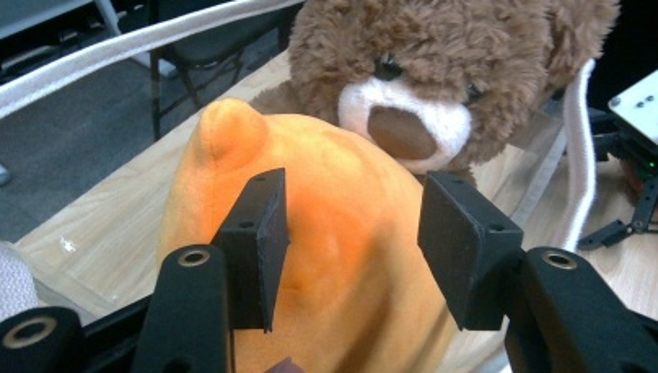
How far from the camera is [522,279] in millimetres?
72

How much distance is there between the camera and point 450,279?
0.292 feet

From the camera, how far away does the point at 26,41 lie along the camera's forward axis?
1613 millimetres

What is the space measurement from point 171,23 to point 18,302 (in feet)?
0.478

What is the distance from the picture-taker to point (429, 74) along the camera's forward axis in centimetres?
14.4

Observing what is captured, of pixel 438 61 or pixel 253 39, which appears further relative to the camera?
pixel 253 39

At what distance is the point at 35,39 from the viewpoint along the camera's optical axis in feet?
5.359

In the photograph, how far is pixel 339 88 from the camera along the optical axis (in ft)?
0.544

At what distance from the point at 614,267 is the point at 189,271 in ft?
1.259

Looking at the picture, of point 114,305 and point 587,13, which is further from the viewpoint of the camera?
point 114,305

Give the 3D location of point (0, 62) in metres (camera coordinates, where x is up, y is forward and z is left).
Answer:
(0.562, 1.570, 1.489)

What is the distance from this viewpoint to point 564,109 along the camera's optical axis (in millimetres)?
164

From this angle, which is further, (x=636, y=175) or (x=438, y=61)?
(x=636, y=175)

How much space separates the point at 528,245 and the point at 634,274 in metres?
0.087

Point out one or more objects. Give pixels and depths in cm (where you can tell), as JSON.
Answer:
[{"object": "soft orange plush toy", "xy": [320, 261]}, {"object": "brown teddy bear", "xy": [442, 65], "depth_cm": 14.3}]

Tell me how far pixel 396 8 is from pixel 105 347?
14.5 cm

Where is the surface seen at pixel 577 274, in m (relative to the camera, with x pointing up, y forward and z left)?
(-0.017, 0.067, -0.047)

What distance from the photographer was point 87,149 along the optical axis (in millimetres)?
1268
